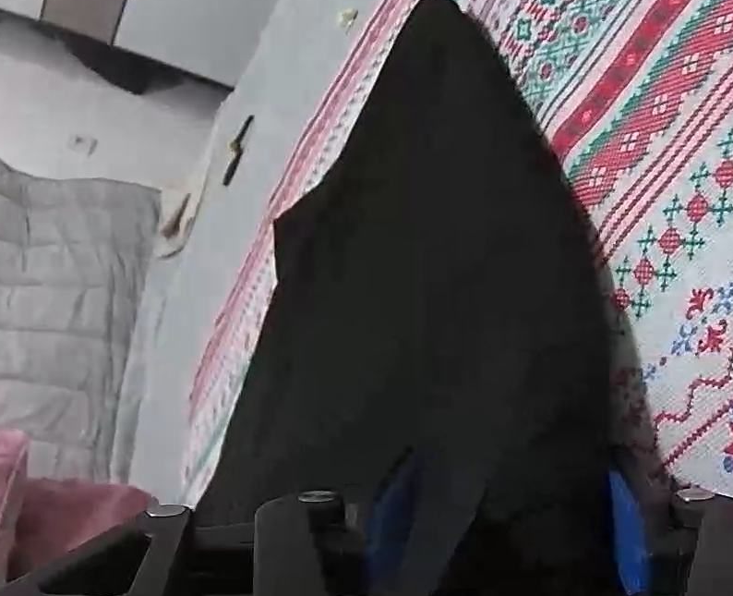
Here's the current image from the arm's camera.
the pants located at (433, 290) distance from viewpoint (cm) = 20.9
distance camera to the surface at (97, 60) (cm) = 227.6
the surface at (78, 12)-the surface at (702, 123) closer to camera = surface at (702, 123)
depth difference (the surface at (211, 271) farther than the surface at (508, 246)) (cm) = 68.7
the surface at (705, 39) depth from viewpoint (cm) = 15.6
